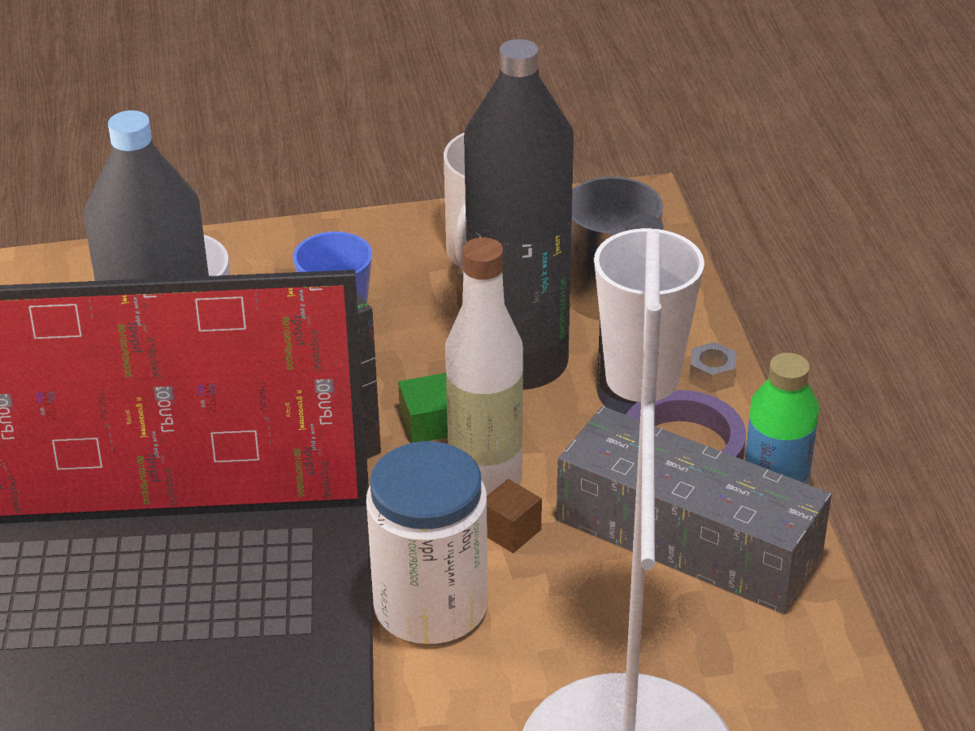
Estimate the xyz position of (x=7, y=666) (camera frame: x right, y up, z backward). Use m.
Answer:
(-0.351, -0.220, -1.421)

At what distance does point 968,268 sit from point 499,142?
1.704 m

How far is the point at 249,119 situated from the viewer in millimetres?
3399

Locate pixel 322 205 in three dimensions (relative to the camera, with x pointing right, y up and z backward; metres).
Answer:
(-0.272, 0.263, -3.198)

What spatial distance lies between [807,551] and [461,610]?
26.5 centimetres

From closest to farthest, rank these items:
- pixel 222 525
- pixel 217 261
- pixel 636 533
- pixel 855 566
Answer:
pixel 636 533 < pixel 222 525 < pixel 217 261 < pixel 855 566

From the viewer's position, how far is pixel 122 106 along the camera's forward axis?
11.269 ft

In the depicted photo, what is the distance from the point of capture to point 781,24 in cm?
363.2

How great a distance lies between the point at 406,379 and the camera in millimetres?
1633

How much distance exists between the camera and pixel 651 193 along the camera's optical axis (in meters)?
1.729

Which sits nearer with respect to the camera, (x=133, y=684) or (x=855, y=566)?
(x=133, y=684)

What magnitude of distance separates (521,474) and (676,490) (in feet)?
0.507

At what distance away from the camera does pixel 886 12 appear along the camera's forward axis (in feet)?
12.016

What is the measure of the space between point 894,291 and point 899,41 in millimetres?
760

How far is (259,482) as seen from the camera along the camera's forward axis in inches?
60.09

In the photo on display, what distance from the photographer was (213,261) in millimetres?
1702

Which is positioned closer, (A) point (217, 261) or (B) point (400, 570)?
(B) point (400, 570)
